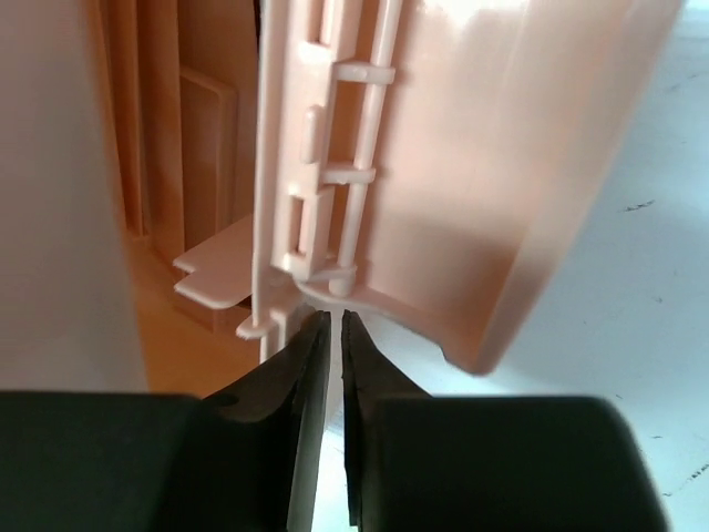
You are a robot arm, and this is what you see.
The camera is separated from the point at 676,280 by 16.5 centimetres.
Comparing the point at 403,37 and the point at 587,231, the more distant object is the point at 587,231.
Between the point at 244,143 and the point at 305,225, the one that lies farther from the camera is the point at 244,143.
